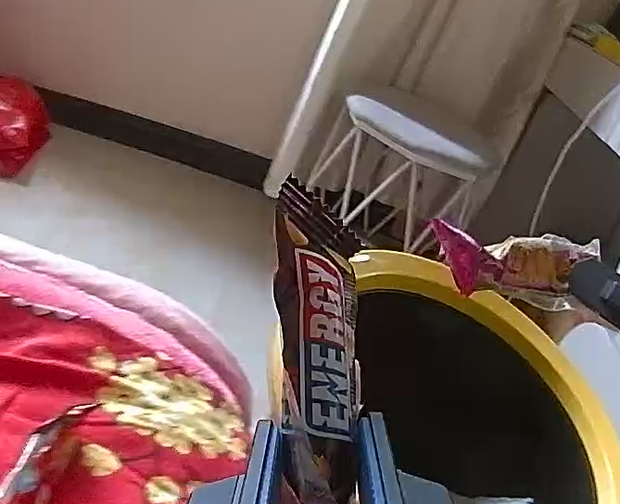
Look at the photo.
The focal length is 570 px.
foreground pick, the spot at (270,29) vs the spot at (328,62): the spot at (328,62)
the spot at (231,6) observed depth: 1.30 meters
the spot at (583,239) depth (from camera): 1.43 meters
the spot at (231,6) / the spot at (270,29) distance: 0.11 meters
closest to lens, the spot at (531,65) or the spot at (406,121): the spot at (406,121)
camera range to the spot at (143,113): 1.48 meters
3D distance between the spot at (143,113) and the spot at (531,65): 1.00 meters
